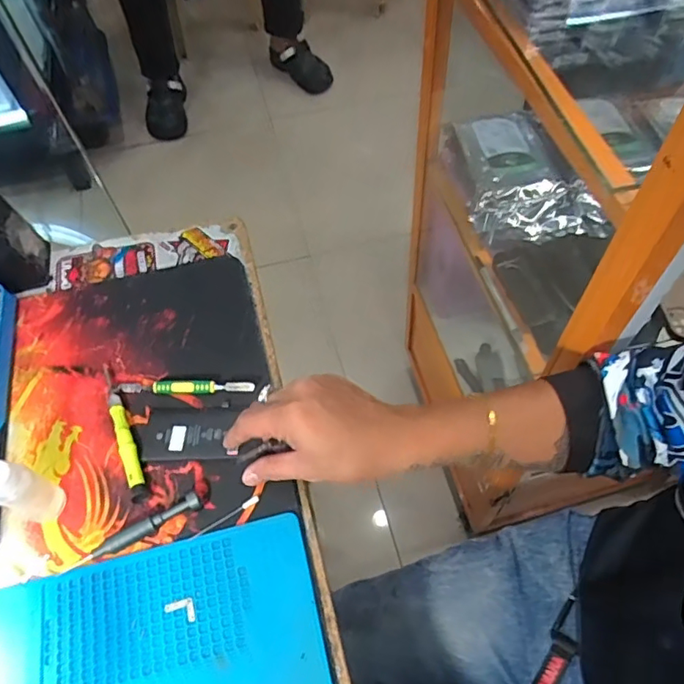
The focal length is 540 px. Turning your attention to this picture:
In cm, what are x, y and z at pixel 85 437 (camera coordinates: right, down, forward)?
(-21.2, 8.2, 46.3)

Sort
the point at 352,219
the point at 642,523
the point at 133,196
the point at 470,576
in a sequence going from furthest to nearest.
1. the point at 352,219
2. the point at 133,196
3. the point at 470,576
4. the point at 642,523

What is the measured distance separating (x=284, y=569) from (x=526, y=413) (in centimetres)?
22.0

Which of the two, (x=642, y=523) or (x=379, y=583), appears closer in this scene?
(x=642, y=523)

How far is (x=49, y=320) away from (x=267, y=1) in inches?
63.97

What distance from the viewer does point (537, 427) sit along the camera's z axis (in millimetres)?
404

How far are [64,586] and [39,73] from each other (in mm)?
1524

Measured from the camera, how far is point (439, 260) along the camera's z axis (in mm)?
927

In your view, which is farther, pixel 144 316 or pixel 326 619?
pixel 144 316

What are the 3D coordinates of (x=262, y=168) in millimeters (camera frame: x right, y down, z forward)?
(-254, -564, 1893)

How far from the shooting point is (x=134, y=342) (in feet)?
1.68

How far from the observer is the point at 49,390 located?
492 mm

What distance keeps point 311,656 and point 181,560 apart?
0.394 ft

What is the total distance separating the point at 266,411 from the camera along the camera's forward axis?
393 millimetres

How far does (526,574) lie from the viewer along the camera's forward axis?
0.50 metres

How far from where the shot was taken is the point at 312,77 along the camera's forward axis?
190.1 centimetres

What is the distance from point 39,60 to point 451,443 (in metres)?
1.60

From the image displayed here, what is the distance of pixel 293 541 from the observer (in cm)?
40.2

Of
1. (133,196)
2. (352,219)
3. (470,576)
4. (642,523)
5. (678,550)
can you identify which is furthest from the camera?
(352,219)

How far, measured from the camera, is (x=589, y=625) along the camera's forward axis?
1.360 feet

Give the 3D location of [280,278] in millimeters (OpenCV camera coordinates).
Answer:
(-141, -143, 1318)

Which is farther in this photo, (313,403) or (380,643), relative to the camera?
(380,643)

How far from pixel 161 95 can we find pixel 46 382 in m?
1.54
